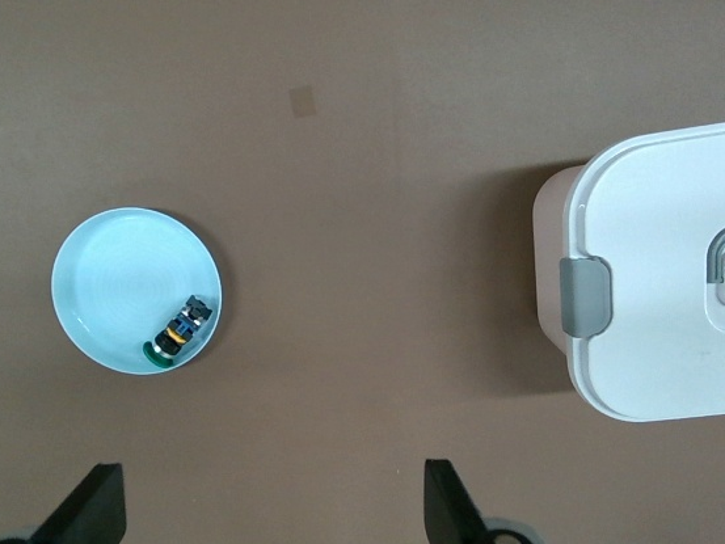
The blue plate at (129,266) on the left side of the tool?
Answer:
Yes
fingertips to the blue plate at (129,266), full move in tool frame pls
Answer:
Left: 19.0 centimeters, up: 4.0 centimeters, forward: 40.2 centimeters
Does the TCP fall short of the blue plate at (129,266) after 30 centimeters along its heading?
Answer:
Yes
